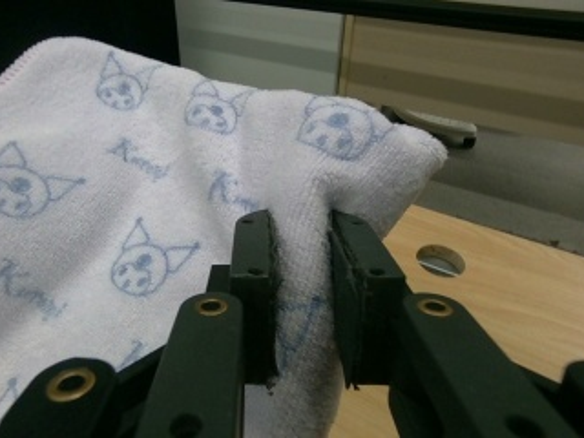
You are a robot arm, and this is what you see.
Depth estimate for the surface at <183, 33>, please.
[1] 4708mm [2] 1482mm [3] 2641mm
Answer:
[2] 1482mm
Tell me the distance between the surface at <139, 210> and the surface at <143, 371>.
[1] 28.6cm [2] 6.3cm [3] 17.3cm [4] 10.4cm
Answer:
[2] 6.3cm
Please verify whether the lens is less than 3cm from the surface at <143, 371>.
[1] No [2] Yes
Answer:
[1] No
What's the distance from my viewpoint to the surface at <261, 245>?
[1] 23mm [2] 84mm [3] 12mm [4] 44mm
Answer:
[2] 84mm
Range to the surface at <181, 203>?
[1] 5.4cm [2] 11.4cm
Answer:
[2] 11.4cm
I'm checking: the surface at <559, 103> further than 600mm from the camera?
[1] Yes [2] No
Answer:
[1] Yes
